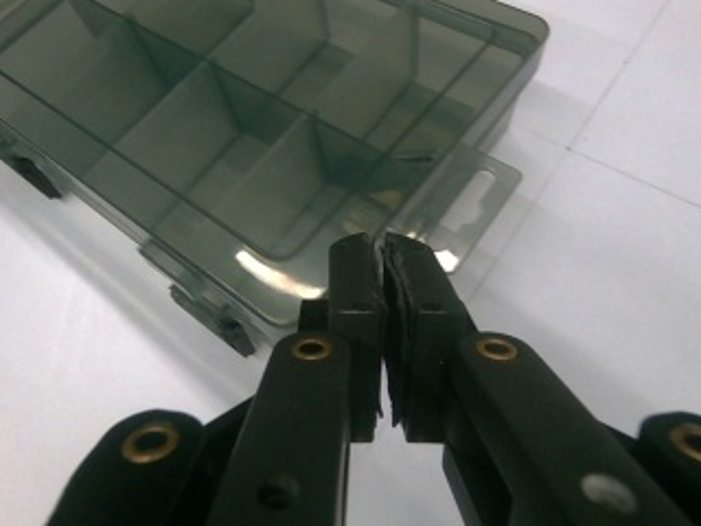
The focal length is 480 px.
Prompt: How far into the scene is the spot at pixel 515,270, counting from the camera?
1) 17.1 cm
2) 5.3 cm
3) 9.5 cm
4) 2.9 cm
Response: 1

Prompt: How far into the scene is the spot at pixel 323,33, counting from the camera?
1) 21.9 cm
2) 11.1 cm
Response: 1

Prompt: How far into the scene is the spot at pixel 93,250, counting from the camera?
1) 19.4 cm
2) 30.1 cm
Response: 1

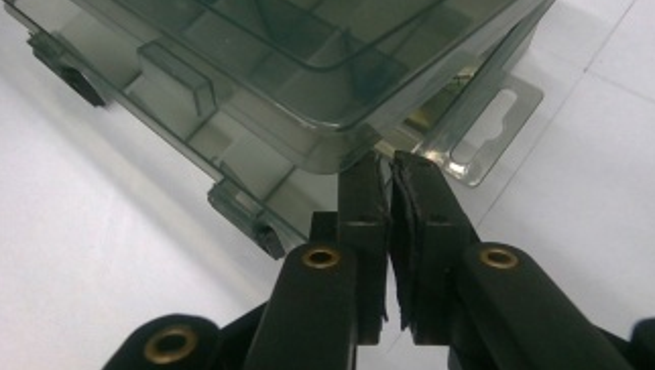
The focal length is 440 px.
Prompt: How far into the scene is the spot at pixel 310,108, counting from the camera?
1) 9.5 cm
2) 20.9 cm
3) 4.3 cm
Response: 1

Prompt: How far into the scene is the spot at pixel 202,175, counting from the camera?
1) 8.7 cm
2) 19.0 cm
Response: 2

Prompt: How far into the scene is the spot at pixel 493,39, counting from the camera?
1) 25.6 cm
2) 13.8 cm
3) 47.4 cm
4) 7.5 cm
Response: 2

